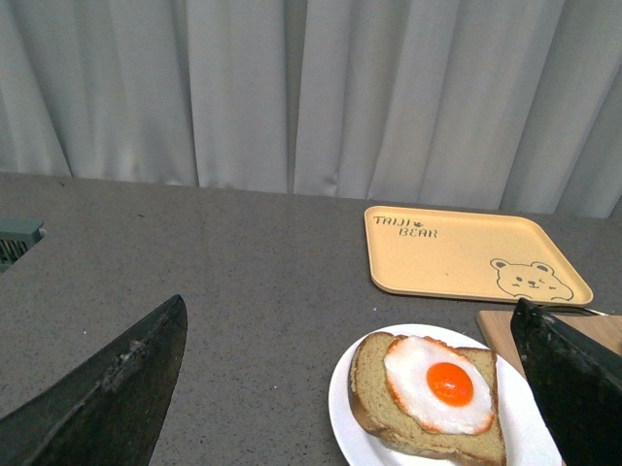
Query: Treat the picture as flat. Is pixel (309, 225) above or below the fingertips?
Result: Above.
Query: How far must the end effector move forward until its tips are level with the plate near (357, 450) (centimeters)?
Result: 10.9 cm.
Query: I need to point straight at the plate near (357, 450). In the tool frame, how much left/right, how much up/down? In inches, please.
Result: 1.1 in to the right, then 9.6 in down.
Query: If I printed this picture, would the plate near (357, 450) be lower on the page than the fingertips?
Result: Yes.
